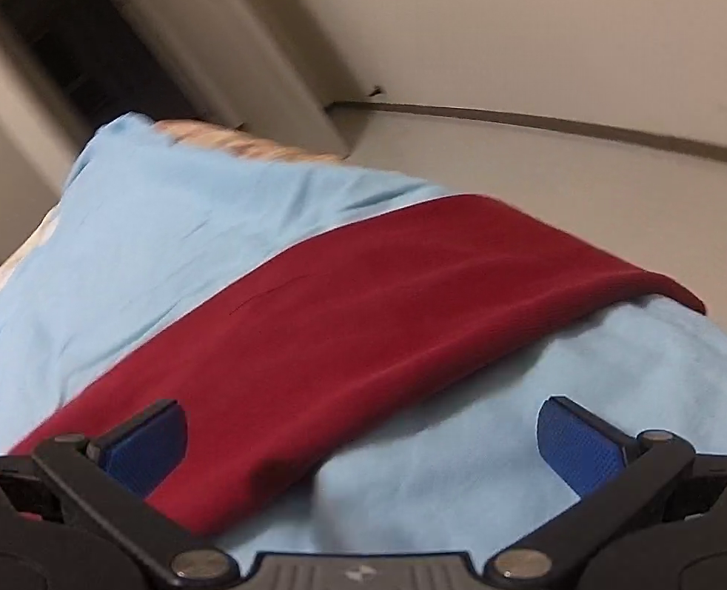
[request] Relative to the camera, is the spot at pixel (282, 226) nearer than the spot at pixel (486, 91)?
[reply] yes
